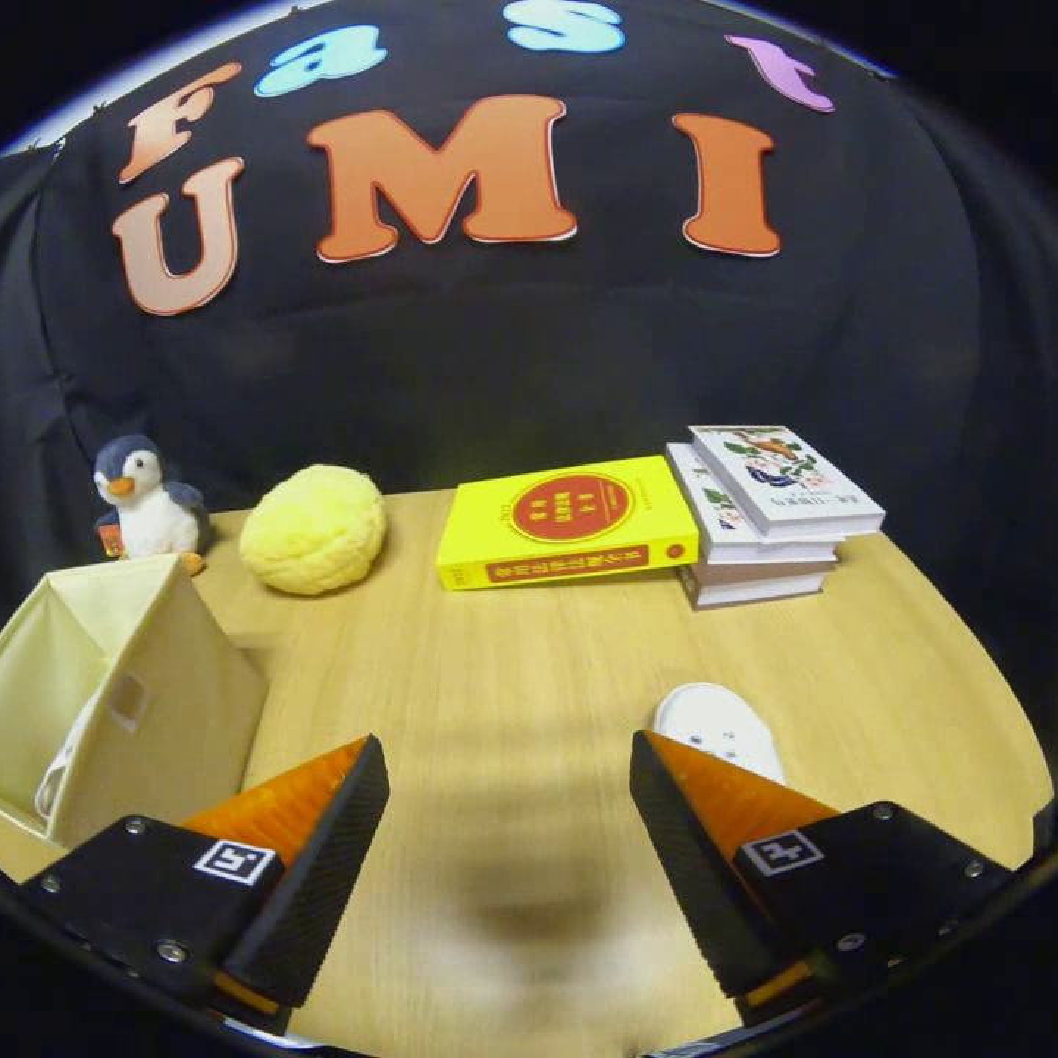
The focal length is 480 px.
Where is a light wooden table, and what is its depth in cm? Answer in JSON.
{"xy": [503, 661], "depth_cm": 41.6}
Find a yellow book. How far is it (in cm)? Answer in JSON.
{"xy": [565, 522], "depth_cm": 50.0}
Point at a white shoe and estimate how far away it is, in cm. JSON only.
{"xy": [717, 729], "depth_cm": 27.7}
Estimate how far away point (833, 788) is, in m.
0.256
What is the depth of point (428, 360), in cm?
66.2
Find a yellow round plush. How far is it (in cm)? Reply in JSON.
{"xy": [315, 529], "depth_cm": 46.5}
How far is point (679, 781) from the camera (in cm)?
10.7
